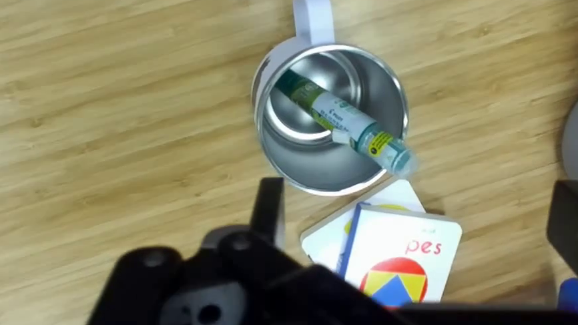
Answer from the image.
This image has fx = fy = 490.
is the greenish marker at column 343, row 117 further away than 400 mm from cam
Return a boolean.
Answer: false
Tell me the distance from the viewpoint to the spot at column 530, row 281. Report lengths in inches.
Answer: approximately 17.4 in
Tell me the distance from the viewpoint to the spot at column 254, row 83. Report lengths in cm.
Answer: approximately 34.8 cm
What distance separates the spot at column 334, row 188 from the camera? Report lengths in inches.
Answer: approximately 11.5 in
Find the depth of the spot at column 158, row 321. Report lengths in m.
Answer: approximately 0.096 m
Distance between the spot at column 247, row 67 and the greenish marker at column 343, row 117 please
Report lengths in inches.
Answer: approximately 4.0 in
